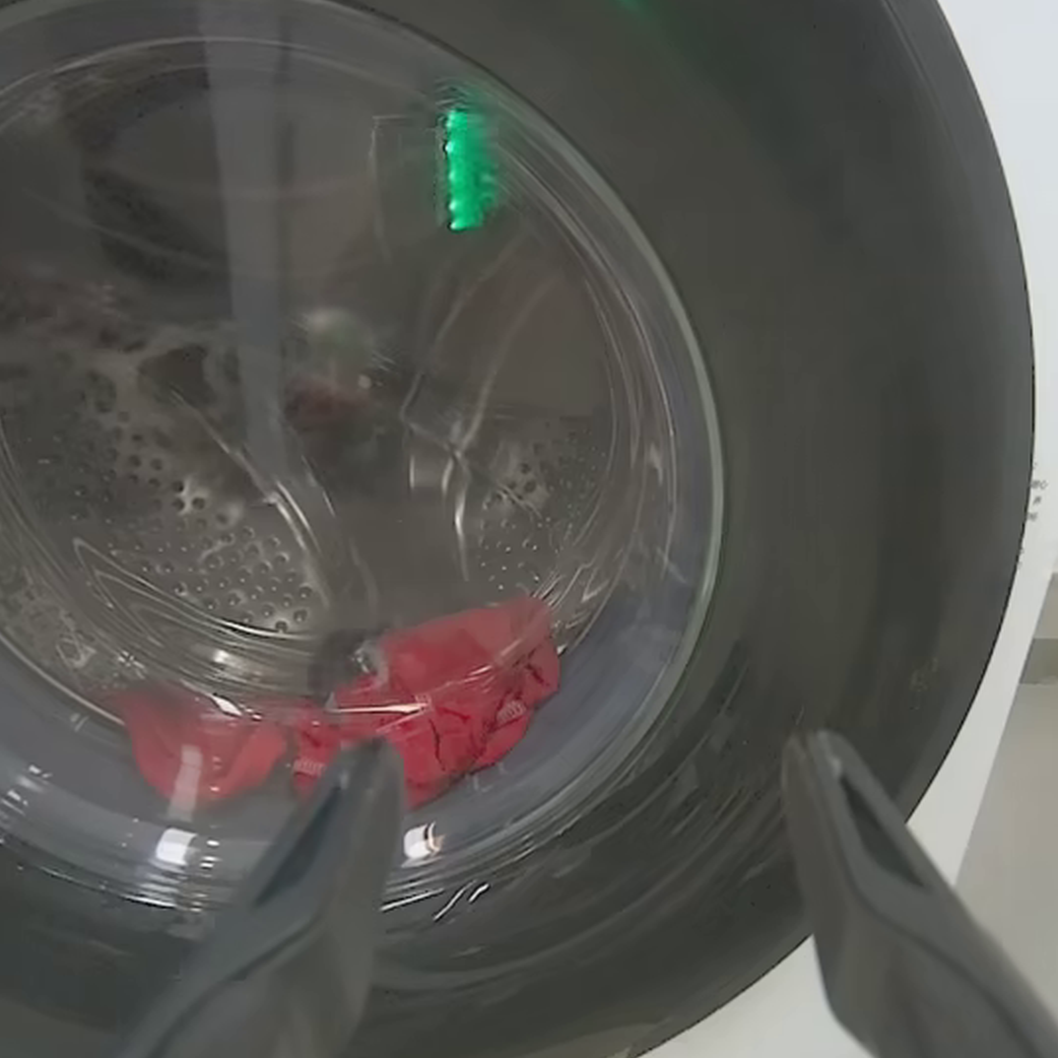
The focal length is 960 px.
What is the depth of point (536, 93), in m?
0.250
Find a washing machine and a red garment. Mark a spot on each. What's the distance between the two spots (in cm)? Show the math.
Washing machine: at (156, 347), depth ≈ 33.5 cm
Red garment: at (454, 692), depth ≈ 41.6 cm
Difference in the image plane ≈ 15.4 cm
Depth difference = 41.6 − 33.5 = 8.1 cm
Distance = √(difference in the image plane² + depth difference²) = √(15.4² + 8.1²) = 17.4 cm
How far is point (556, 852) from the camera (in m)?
0.374
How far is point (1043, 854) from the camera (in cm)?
99.9
